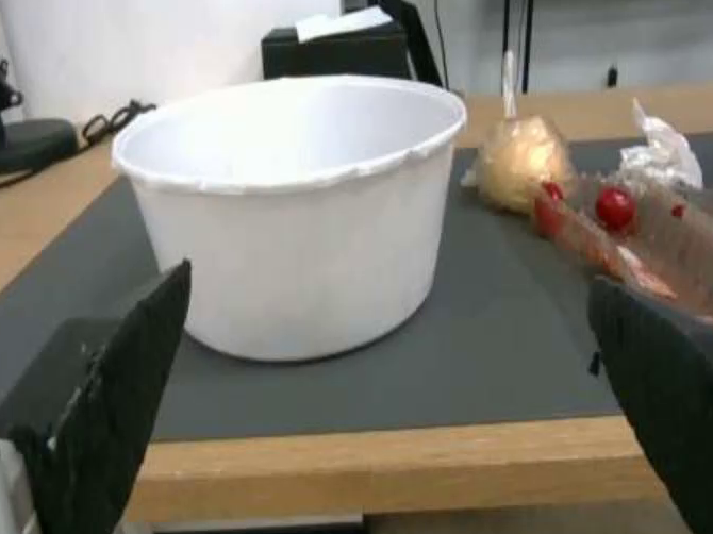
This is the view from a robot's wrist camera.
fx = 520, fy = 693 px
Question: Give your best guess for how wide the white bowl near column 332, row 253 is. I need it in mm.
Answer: 179

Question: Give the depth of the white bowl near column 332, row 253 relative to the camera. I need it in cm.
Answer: 29.0

